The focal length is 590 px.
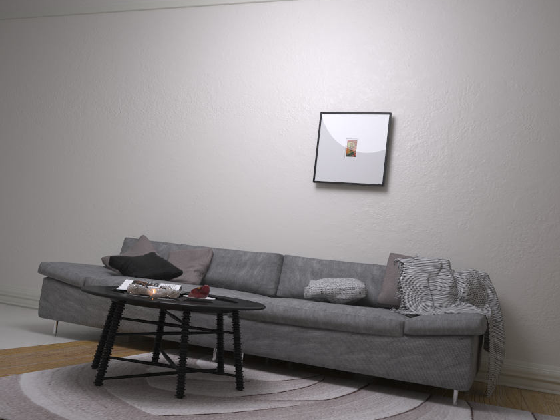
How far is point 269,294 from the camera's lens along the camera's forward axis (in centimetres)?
439

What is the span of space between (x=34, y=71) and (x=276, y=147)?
2838 mm

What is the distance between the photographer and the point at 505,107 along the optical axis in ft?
14.1

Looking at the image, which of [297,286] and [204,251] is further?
[204,251]

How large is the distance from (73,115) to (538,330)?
14.9ft

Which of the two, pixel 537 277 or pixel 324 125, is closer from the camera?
pixel 537 277

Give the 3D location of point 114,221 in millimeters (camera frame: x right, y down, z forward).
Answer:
(-1525, 105, 5454)

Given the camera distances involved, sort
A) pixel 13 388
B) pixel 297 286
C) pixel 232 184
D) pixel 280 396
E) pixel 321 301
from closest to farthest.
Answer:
1. pixel 13 388
2. pixel 280 396
3. pixel 321 301
4. pixel 297 286
5. pixel 232 184

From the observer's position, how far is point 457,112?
174 inches

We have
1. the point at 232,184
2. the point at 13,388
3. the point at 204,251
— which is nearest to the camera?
the point at 13,388

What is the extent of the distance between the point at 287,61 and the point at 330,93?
19.4 inches

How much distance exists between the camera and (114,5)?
5.75m

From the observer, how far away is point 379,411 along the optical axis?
2.80 metres

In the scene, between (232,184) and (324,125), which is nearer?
(324,125)

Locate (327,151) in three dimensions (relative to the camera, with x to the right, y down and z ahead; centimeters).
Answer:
(38, -46, 470)

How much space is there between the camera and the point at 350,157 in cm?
462

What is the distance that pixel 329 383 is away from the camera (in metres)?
3.38

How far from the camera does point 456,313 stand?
351 cm

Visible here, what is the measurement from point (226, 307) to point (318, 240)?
2.08 m

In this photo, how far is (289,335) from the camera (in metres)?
3.47

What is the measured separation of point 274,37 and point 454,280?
8.54 ft

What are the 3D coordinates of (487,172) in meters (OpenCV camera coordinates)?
(1.51, -0.27, 4.28)

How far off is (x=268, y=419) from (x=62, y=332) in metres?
2.49
